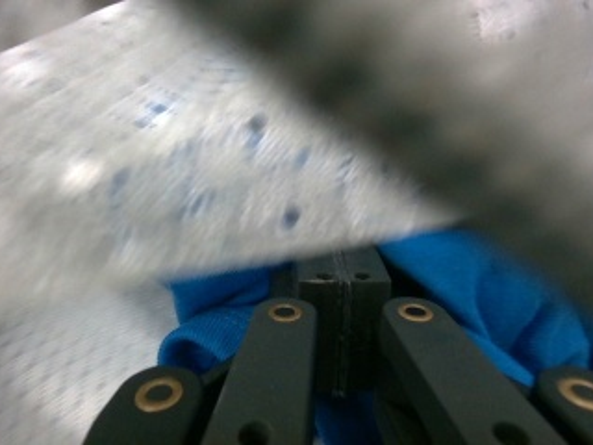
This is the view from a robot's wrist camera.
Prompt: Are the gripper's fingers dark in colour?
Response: Yes, the gripper's fingers are black or very dark grey.

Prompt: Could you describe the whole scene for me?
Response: A dark gripper with brass-coloured rings at its joints reaches in from the bottom, with its jaws close together against bright blue fabric. A pale, textured material with bluish specks covers much of the view above it. A blurry grey-brown shape crosses the upper right, very close to the camera.

Prompt: What's the distance from my viewpoint to the spot at pixel [432, 217]? Report lengths in inches.
Response: Roughly 4.2 in.

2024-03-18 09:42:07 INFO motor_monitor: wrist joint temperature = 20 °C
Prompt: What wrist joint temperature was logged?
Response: 20 °C

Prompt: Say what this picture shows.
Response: It shows a dark robotic gripper at some blue fabric, with pale speckled material and a blurry grey-brown shape around it.

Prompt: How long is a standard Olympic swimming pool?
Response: 50 metres

Prompt: In this picture, how far from the camera is the spot at pixel [390, 269]? Report lengths in inches.
Response: Looks like 4.0 in.

